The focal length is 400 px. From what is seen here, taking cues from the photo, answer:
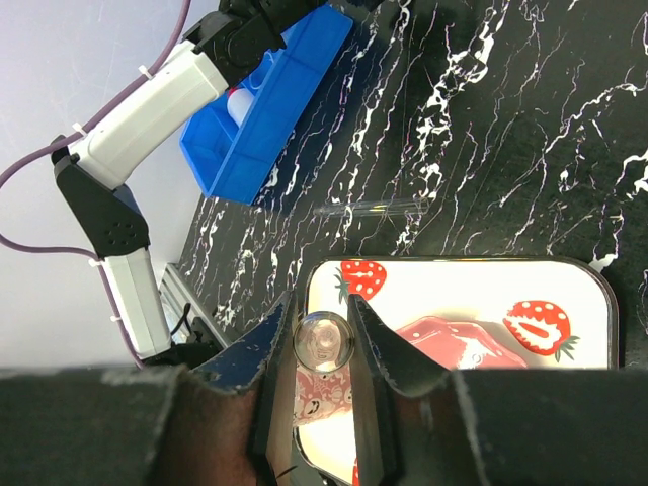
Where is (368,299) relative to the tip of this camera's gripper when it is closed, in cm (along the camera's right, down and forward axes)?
(5.0, 4.3, 33.2)

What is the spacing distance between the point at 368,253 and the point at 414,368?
0.422m

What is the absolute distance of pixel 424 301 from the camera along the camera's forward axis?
42.5 cm

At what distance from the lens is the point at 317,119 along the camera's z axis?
60.2cm

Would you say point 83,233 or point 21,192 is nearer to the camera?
point 21,192

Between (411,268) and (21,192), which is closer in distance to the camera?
(411,268)

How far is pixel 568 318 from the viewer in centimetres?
32.5

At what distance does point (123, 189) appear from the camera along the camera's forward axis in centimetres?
46.4

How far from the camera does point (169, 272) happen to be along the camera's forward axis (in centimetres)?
91.7

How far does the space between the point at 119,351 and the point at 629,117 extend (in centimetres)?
105.1

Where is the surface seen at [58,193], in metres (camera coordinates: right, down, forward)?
(-0.506, -0.100, 0.736)

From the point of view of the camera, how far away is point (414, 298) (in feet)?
1.423

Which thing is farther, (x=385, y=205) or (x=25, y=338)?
(x=25, y=338)

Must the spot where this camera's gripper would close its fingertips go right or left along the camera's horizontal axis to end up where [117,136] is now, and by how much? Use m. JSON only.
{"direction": "left", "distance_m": 0.217}

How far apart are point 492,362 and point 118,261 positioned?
1.415 ft

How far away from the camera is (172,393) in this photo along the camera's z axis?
0.113 feet

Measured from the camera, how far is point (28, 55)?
629 mm

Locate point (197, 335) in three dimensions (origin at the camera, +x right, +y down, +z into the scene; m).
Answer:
(-0.245, 0.166, 0.744)

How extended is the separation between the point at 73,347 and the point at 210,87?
2.461ft

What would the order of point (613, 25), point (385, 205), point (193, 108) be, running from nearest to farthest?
point (613, 25) < point (193, 108) < point (385, 205)

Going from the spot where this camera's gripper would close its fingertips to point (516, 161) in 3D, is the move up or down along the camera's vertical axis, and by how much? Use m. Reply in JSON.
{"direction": "up", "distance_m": 0.102}

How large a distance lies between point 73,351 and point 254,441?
102.7cm

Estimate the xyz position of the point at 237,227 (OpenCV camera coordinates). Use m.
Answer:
(-0.166, -0.037, 0.728)

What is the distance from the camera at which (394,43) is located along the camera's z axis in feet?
1.678

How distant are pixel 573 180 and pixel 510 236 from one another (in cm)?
7.0

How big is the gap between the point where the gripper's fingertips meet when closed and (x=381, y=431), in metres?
0.096

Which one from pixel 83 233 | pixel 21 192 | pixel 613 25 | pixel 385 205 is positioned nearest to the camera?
pixel 613 25
